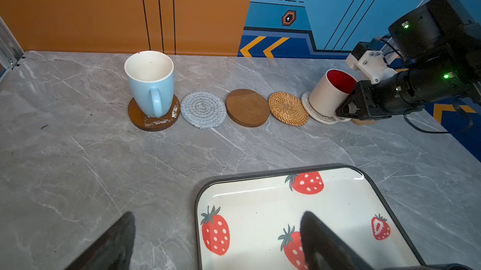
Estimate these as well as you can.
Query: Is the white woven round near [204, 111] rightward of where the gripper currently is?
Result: no
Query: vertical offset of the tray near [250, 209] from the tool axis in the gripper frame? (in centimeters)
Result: 19cm down
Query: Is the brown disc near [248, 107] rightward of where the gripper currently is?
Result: yes
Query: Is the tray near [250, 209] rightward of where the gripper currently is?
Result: yes
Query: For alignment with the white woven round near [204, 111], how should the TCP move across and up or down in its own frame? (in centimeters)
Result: 3cm to the left, 9cm down
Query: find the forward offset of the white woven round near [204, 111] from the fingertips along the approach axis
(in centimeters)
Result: roughly 33cm
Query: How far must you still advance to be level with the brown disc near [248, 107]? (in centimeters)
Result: roughly 35cm
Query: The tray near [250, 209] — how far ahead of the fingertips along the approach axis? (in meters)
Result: roughly 0.16m
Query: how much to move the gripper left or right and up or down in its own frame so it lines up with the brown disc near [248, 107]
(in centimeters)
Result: 8cm to the right, 9cm down
